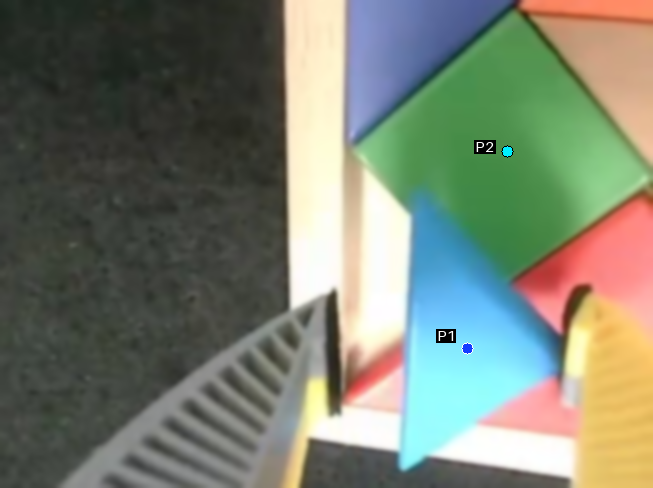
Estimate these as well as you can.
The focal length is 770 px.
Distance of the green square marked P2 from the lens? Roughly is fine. approximately 13 cm
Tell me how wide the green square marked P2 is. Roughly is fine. approximately 3 cm
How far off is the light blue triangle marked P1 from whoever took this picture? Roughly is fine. approximately 12 cm
